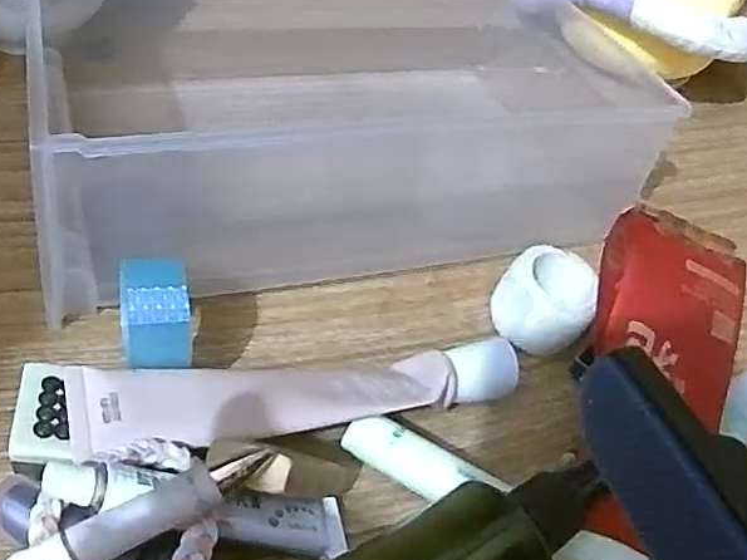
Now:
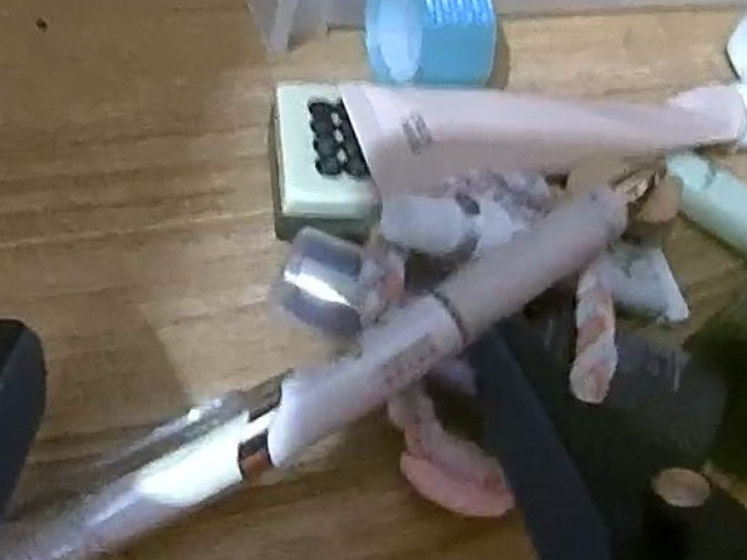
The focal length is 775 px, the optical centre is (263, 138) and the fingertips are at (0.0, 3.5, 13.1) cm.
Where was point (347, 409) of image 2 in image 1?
out of view
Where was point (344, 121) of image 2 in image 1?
[62, 395]
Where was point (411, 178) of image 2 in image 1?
[98, 443]
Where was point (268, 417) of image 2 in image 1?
out of view
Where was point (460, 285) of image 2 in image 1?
[79, 530]
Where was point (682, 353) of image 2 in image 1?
out of view
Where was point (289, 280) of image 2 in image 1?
[0, 509]
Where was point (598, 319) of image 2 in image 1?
out of view
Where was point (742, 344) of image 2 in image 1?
out of view
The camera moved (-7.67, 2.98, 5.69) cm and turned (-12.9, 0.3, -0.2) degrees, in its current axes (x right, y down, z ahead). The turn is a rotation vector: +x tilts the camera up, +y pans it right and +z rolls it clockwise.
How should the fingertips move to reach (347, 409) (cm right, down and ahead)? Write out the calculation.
Same point in image 1: out of view, so can't triangulate
Estimated depth ≈ 11.5 cm
Right of the camera ≈ 1.3 cm
Down from the camera ≈ 4.2 cm
From the fingertips = (right, down, depth) - fingertips = (1.3, 4.2, 11.5) - (0.0, 3.5, 13.1) = (1.3, 0.7, -1.6) cm
Between the fingers? yes
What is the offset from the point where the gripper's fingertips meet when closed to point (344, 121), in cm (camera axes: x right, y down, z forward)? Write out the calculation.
Same point in image 1: (62, 395)
Lens distortion: noticeable, but triangulation still works here
Corrected for the turn = (62, 395) rotated by (12.9, -0.3, 0.2) degrees = (67, 211)
Shift in x = 67 - 344 = -277 px
Pixels from centre = 67 - 263 = -196 px
Depth = (focal length · move right - pixels from centre · move ahead) / shift = (775 · (-7.67) - (-196) · 5.69) / (-277) = (-5944.25 - (-1115.24)) / (-277) = -4829.01 / (-277) = 17.4 cm
Right of the camera = (x - centre x) · depth / focal length = (344 - 263) · 17.4 / 775 = 1.8 cm
Down from the camera = (y - centre y) · depth / focal length = (121 - 138) · 17.4 / 775 = -0.4 cm
From the fingertips = (right, down, depth) - fingertips = (1.8, -0.4, 17.4) - (0.0, 3.5, 13.1) = (1.8, -3.9, 4.3) cm
Between the fingers? no
